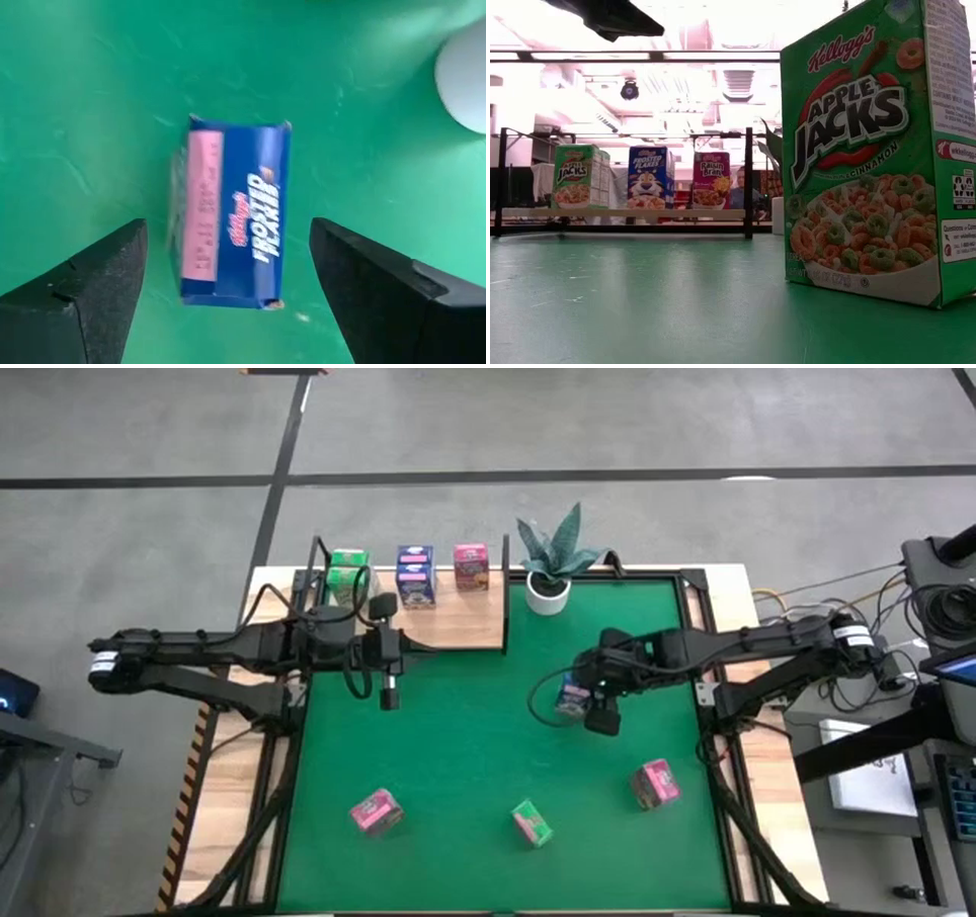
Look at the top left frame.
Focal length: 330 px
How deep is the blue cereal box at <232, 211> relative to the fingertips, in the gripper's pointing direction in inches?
0.4 inches.
